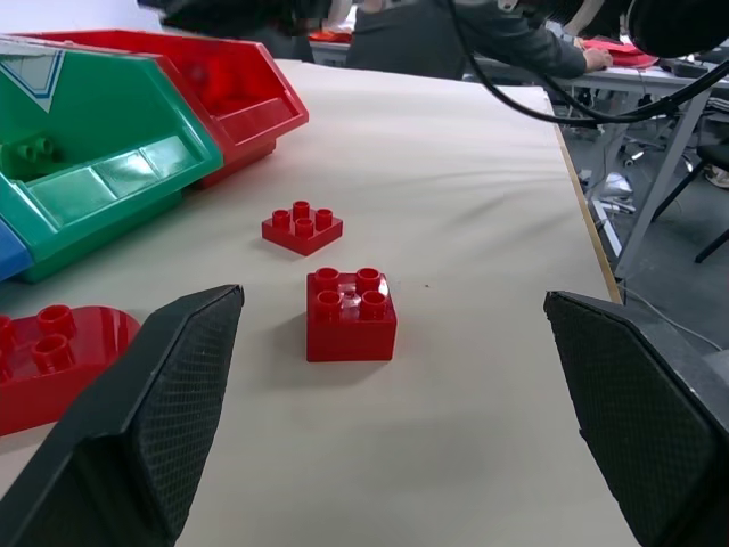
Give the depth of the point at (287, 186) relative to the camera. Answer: about 30.9 centimetres
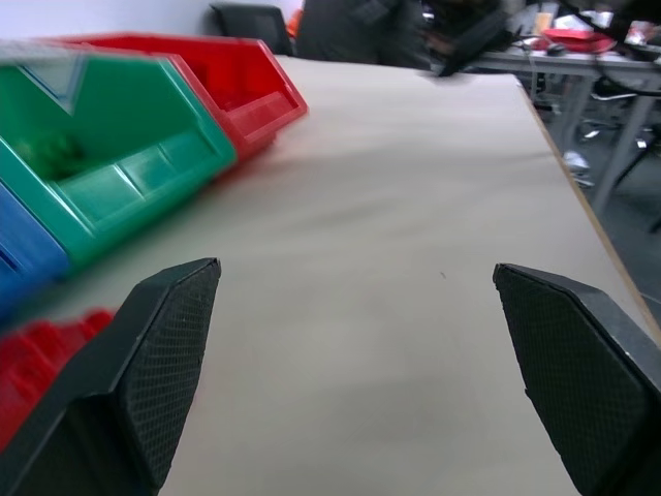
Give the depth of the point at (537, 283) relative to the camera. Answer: about 8.4 centimetres
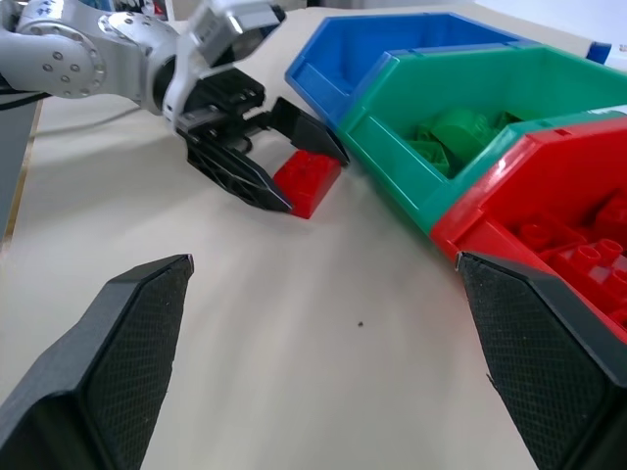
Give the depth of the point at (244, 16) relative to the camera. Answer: about 21.3 centimetres
